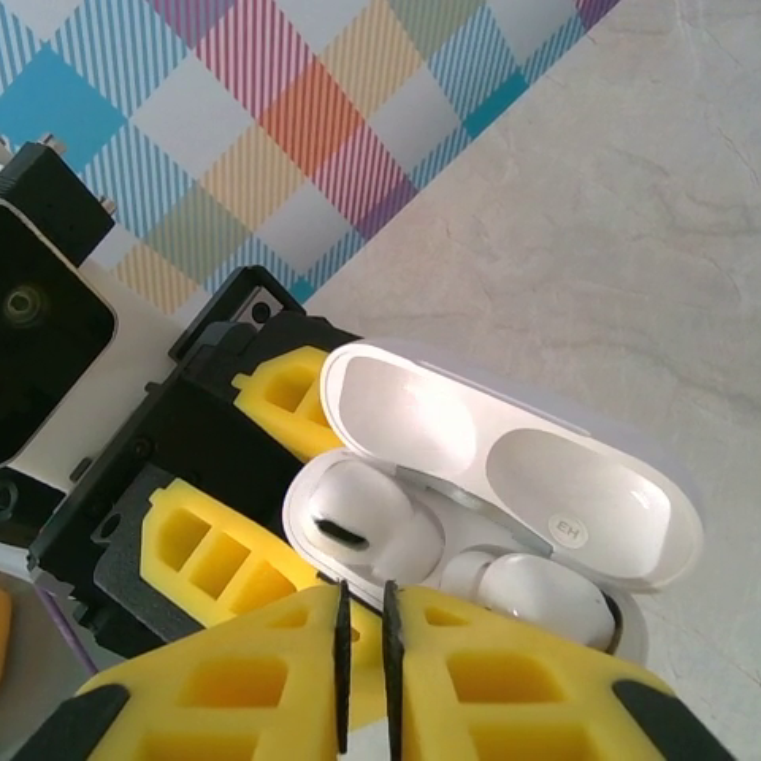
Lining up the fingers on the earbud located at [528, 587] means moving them 0.8 inches to the right and 0.4 inches up.
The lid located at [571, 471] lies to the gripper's right.
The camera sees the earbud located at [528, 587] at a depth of 3.3 inches.
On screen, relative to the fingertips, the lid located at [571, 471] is higher.
